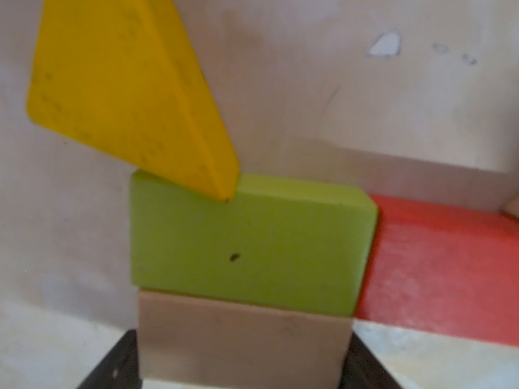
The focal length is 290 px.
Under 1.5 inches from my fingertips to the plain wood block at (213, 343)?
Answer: Yes
